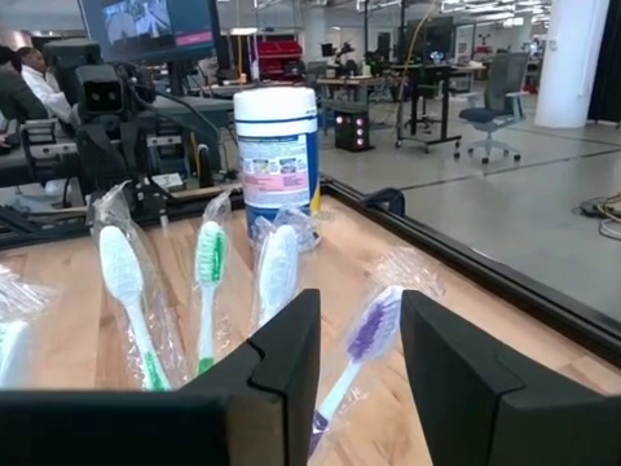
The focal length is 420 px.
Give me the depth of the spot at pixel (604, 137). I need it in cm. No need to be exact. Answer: 517
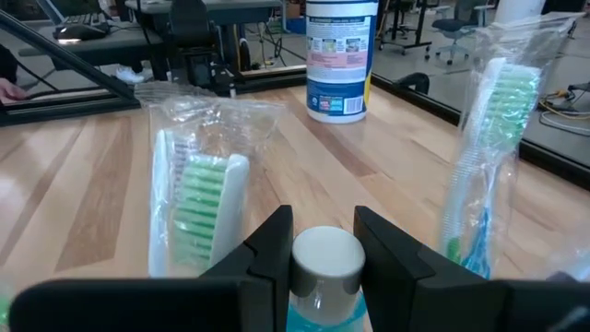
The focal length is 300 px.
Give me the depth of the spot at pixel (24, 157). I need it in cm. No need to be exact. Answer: 43
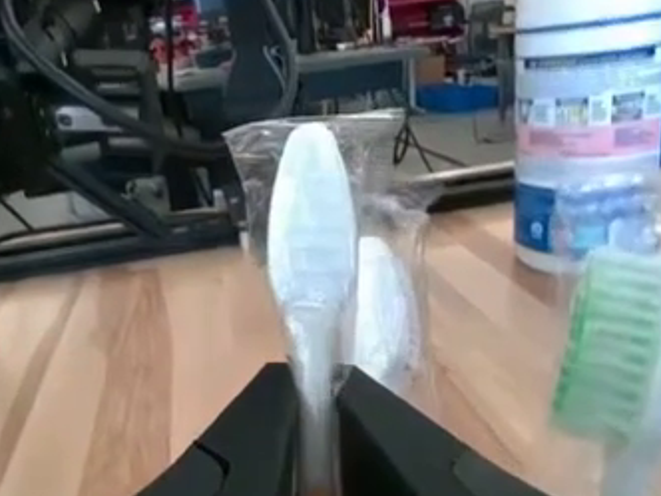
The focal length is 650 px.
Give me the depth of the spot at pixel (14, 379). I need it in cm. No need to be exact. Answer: 42
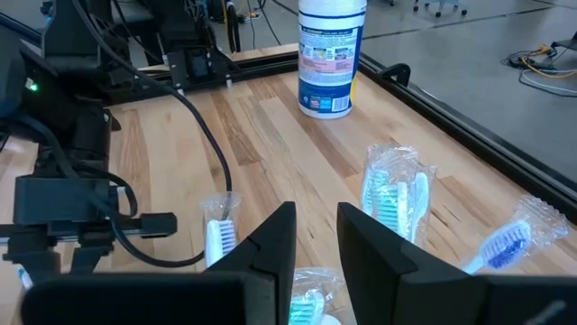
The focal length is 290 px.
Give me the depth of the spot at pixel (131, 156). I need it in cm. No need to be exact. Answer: 48
